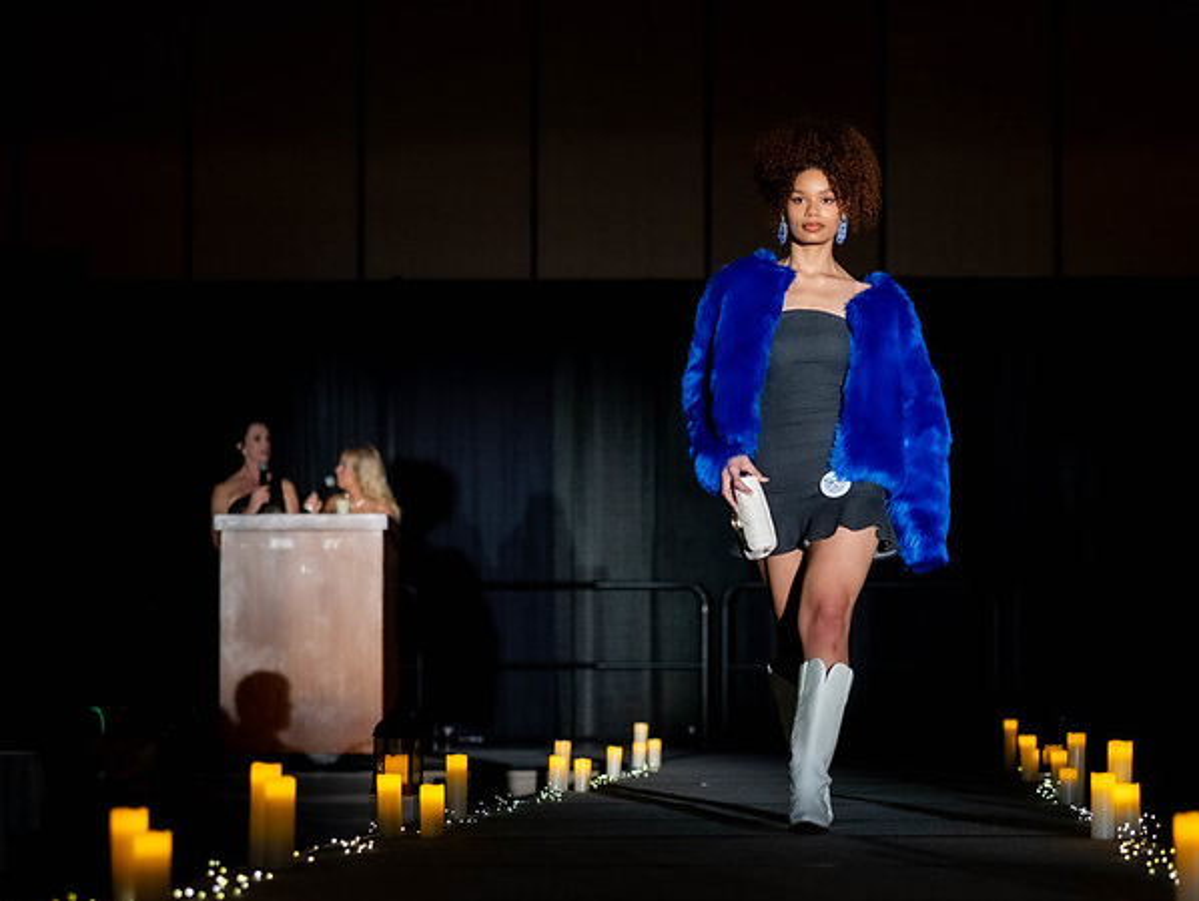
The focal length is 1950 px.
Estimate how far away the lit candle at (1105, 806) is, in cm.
424.2
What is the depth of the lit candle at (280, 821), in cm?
383.2
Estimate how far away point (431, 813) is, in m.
4.45
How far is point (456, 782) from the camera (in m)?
5.24
